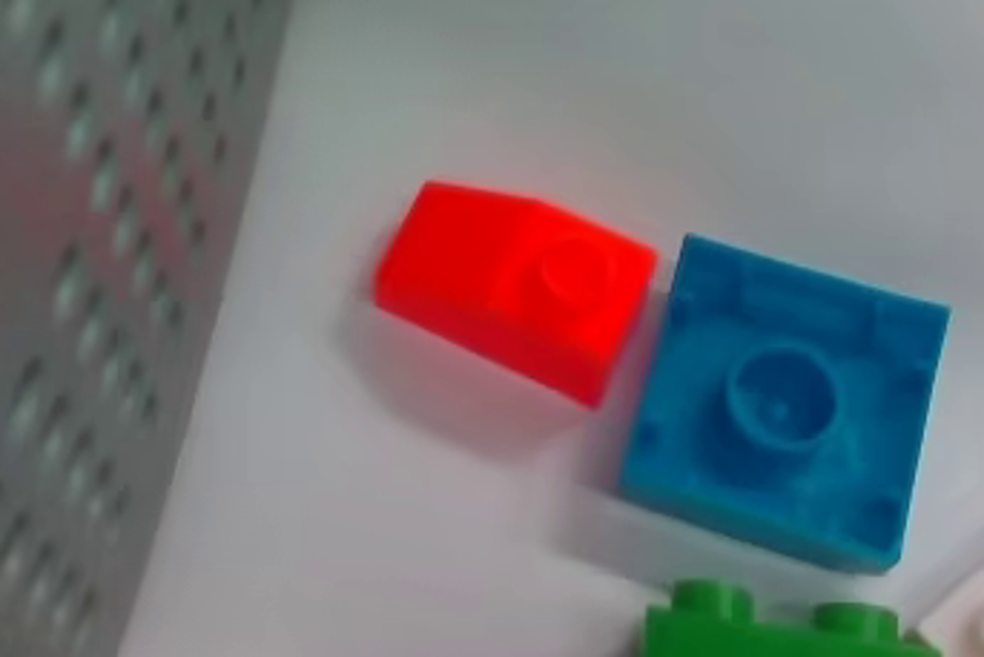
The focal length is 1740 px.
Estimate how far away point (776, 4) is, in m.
0.242
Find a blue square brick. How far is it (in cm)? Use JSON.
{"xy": [787, 388], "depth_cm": 20.8}
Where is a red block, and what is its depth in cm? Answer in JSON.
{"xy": [514, 279], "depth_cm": 21.0}
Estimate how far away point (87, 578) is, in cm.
17.3
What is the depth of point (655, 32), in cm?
24.2
